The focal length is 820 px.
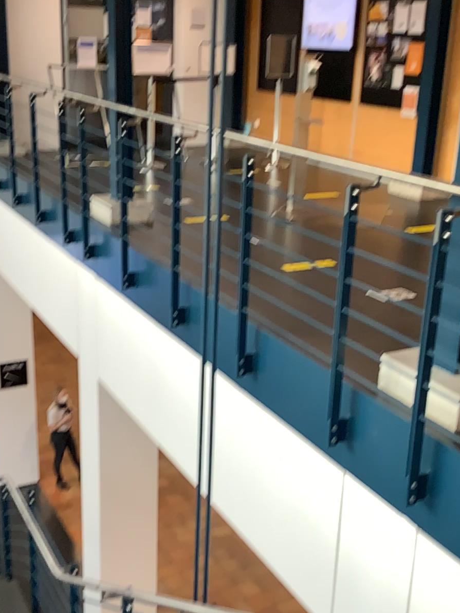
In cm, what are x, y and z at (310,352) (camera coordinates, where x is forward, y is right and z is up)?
(431, 42, -24)

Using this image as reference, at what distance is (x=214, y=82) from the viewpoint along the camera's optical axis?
2589 mm

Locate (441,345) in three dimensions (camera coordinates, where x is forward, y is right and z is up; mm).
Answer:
(3279, 845, -153)

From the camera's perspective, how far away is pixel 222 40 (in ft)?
8.43

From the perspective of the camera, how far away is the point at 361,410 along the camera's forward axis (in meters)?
3.69

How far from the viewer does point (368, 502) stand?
3.72 meters

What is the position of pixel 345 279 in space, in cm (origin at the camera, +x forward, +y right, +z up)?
(344, 48, 11)

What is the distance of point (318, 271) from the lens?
192 inches

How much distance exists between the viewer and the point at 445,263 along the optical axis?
9.80 ft

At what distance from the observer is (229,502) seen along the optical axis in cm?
493

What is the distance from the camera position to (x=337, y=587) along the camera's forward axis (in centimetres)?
399

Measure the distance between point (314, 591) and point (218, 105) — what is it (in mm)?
2666

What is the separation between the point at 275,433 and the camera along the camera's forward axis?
4.42 meters
